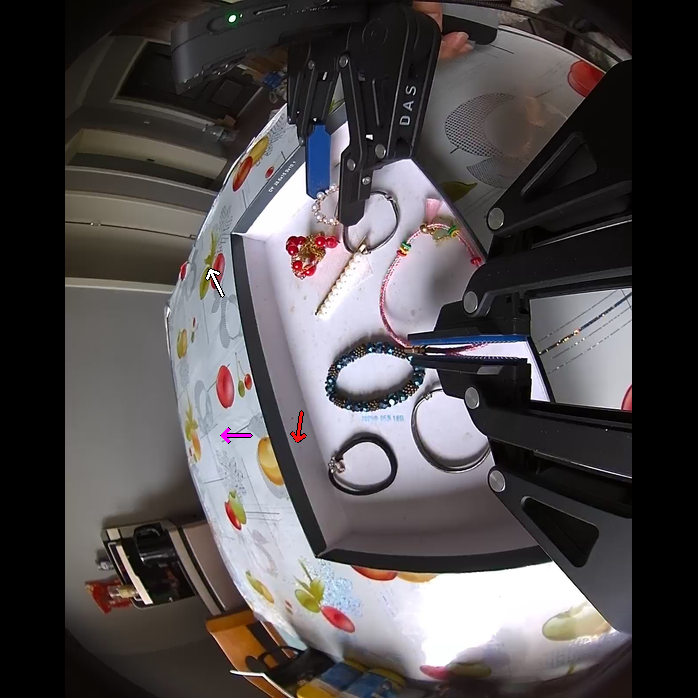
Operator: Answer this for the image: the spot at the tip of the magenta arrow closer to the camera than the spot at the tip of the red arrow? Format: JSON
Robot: {"result": false}
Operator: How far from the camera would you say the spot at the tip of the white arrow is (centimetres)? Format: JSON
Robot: {"result_cm": 36.0}
